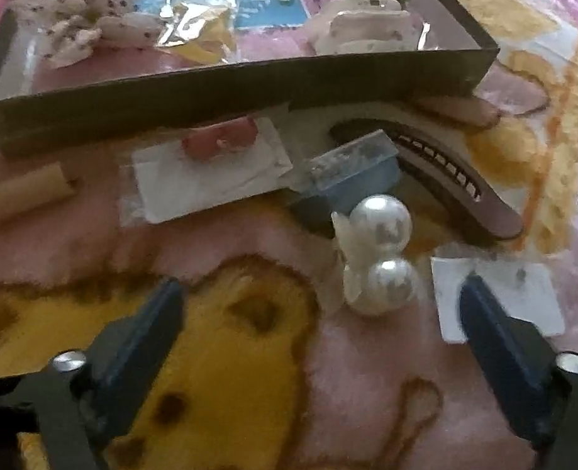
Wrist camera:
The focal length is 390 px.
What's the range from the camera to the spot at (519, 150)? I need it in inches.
It's roughly 8.4 inches from the lens.
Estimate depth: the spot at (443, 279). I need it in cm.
Approximately 15.1 centimeters.
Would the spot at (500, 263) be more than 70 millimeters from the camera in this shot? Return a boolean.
True
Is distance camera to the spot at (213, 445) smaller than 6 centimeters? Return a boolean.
False
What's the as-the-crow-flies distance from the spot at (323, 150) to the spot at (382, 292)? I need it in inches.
I get 3.3 inches.
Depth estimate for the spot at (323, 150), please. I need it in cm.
Somewhere near 18.8 centimeters.
